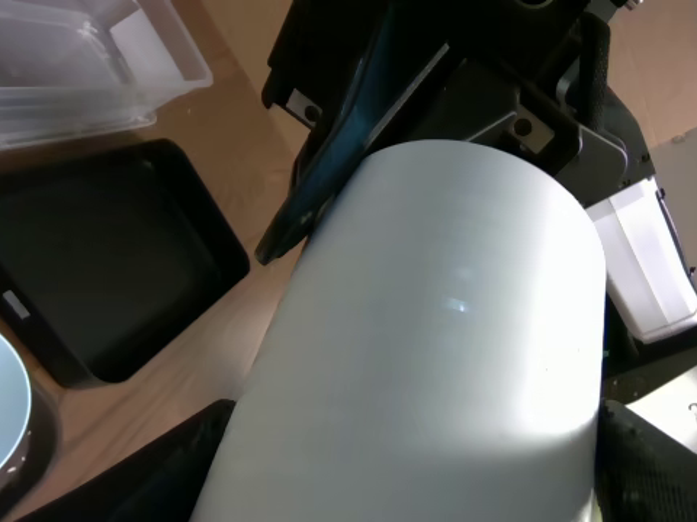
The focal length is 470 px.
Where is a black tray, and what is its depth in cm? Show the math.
Position in the image: (95, 245)
Endpoints: (38, 168), (175, 335)
Size in pixels = √((175 - 38)² + (335 - 168)²) = 216 px
Actual size ≈ 19.7 cm
Distance from the camera = focal length · actual size / size in pixels = 470 · 19.7 / 216 = 42.9 cm
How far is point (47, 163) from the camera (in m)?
0.412
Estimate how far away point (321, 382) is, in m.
0.071
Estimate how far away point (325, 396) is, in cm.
6.9
